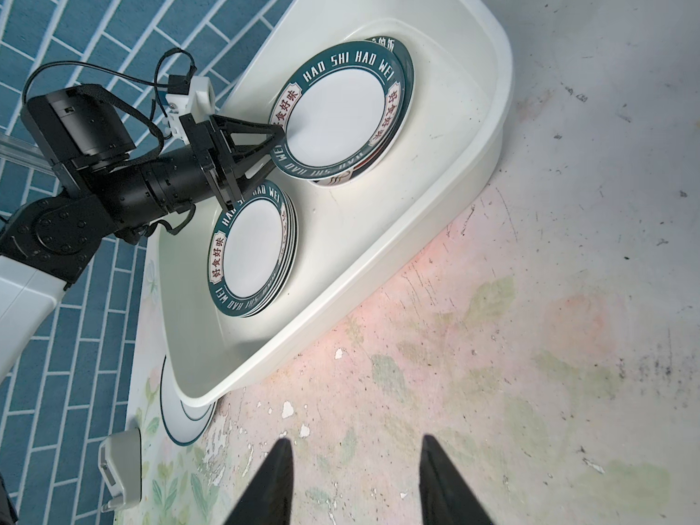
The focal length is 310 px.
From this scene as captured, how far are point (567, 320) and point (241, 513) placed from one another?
0.815 feet

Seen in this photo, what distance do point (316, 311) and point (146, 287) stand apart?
1.987 ft

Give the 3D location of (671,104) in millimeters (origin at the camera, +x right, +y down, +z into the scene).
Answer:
(225, -104, 223)

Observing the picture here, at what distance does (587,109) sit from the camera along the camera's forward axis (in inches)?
9.92

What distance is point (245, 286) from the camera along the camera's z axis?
1.392 ft

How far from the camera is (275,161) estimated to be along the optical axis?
400 millimetres

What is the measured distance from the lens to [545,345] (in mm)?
235

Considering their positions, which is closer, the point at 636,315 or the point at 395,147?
the point at 636,315

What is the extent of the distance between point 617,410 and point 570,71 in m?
0.248

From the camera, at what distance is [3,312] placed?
9.70 inches

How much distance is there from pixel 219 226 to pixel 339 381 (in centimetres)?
29.1

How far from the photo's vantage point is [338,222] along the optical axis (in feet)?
1.244

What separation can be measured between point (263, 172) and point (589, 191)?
1.069ft

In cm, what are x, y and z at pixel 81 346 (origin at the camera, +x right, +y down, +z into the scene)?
(-55.8, 16.5, 64.2)

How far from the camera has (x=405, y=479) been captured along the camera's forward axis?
0.274 metres

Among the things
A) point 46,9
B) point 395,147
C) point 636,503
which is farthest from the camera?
point 46,9

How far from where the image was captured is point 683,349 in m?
0.193

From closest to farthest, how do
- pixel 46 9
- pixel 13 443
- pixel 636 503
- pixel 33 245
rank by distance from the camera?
pixel 636 503
pixel 33 245
pixel 46 9
pixel 13 443

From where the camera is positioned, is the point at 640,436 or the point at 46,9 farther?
the point at 46,9

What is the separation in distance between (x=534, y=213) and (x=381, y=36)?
0.845ft

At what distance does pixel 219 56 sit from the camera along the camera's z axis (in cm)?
49.1

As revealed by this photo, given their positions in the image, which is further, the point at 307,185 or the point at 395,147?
the point at 307,185

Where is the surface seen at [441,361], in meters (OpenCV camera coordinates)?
(0.082, 0.084, 0.278)
